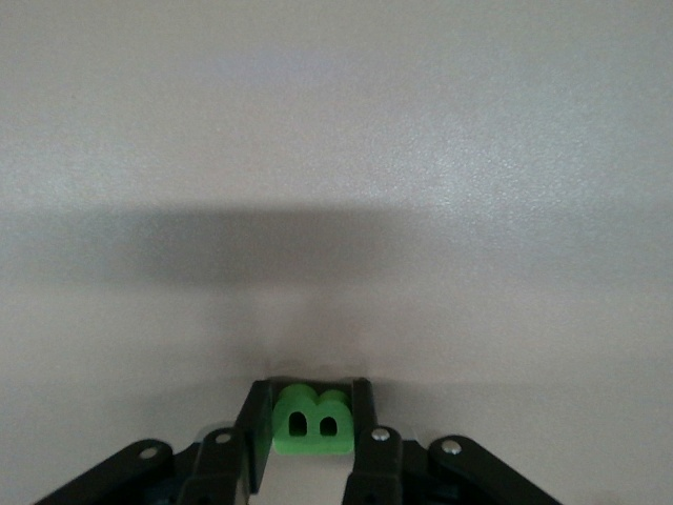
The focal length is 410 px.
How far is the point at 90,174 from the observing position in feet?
0.50

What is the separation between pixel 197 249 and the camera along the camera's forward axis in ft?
0.51

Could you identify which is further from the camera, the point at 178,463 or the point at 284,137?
the point at 284,137

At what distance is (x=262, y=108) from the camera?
0.486ft

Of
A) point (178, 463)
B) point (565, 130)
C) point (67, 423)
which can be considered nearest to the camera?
point (178, 463)

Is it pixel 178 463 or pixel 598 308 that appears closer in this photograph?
pixel 178 463

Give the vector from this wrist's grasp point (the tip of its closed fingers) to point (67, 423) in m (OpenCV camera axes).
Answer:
(-0.100, 0.009, 0.001)

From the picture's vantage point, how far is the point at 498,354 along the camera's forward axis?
154 mm

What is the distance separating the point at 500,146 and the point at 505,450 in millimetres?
116

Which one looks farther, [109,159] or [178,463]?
[109,159]

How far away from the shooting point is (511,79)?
14.3cm

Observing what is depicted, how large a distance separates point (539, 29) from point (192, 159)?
132 mm

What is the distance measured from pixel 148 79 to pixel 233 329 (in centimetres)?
9.9

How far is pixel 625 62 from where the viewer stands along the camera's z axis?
14.1 centimetres

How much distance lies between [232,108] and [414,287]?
3.71 inches

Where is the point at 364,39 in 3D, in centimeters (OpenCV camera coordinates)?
(0.9, -7.6, 14.4)

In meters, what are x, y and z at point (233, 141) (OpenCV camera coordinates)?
(-0.039, -0.042, 0.150)

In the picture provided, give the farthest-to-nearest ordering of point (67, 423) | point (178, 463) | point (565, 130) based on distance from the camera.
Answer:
point (67, 423) > point (565, 130) > point (178, 463)

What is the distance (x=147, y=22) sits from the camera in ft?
0.48

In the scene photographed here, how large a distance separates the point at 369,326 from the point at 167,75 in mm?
120

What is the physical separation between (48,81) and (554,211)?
19.3cm

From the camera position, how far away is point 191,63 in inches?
5.81

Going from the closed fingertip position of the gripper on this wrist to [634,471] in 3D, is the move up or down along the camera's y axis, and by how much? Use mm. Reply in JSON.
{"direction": "down", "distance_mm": 24}

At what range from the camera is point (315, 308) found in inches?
6.10

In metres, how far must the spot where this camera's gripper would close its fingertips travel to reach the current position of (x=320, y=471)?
0.03

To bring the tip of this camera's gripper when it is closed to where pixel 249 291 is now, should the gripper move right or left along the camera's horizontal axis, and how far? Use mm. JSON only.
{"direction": "left", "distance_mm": 23}

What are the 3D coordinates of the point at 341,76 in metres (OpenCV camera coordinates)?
(0.001, -0.064, 0.146)
